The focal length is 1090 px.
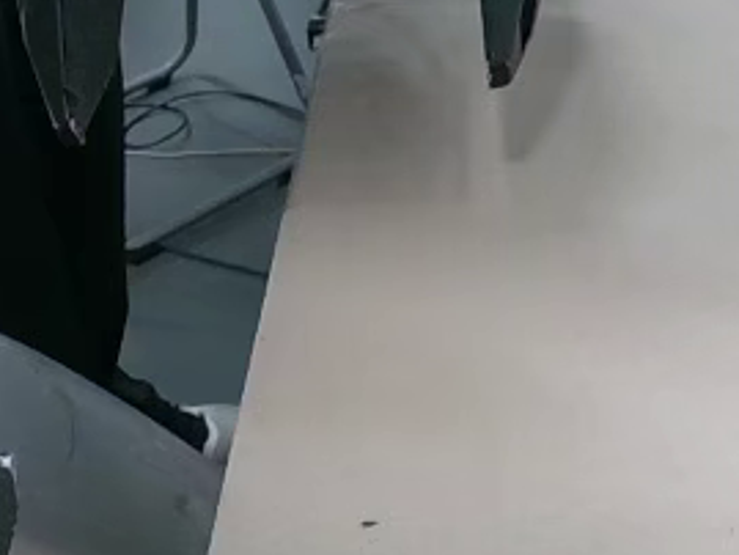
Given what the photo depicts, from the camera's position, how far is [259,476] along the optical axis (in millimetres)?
132

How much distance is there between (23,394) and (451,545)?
0.267 metres

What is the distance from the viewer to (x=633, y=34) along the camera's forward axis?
216 millimetres

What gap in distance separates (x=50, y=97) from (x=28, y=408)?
0.622ft

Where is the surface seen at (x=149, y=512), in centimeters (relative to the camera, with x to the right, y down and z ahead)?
(-8.0, 8.5, 38.4)

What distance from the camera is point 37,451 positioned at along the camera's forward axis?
34.7cm

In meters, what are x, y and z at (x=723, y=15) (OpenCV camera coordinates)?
(0.068, -0.050, 0.218)

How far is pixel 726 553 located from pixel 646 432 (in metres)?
0.020

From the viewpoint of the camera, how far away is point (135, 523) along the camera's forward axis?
376mm

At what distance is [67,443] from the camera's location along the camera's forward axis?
1.179 ft

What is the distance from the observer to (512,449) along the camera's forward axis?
0.133 m

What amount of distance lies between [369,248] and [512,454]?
4.8 centimetres

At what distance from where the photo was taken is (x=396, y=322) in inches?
6.06

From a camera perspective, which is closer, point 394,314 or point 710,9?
point 394,314

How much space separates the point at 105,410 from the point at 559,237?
0.258 m

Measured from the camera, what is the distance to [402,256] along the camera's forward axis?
0.543 ft

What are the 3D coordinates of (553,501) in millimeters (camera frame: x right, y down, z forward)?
(21, 26, 125)

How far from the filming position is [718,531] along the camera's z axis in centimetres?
12.0

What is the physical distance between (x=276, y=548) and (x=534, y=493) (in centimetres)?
3.1
